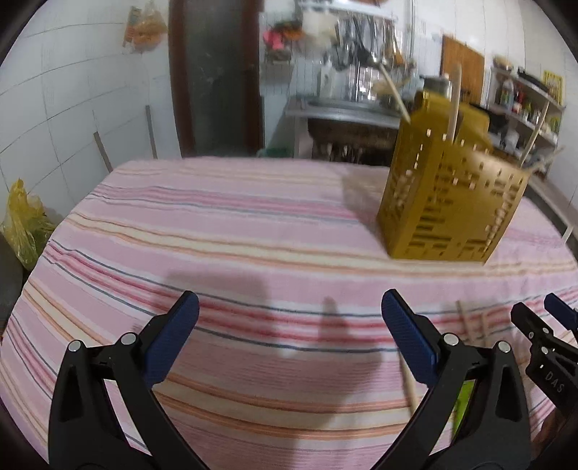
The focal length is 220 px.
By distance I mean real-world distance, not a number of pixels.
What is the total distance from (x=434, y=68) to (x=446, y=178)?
1.59 metres

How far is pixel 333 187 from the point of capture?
0.994 ft

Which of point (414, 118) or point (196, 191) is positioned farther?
point (196, 191)

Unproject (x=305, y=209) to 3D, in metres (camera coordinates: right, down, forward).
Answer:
(0.019, -0.025, 0.264)

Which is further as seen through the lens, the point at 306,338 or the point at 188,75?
the point at 188,75

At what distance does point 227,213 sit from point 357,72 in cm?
129.0

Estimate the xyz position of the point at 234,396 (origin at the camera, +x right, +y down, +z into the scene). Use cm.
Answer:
(-3.6, 10.8, 11.3)

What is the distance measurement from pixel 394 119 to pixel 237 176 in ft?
2.83

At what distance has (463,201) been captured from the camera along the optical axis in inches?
6.26

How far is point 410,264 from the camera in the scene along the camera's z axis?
203 millimetres

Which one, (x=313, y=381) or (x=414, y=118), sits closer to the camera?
(x=313, y=381)

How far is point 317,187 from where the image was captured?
302 mm

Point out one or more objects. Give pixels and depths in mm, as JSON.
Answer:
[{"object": "yellow caddy", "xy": [448, 202], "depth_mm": 163}, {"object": "striped counter", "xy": [216, 231], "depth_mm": 228}]

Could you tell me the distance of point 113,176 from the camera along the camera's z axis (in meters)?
0.33

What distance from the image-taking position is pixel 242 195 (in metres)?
0.28

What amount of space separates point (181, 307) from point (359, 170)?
336mm

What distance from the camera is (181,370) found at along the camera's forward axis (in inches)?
4.75

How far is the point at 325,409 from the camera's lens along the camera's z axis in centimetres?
10.8
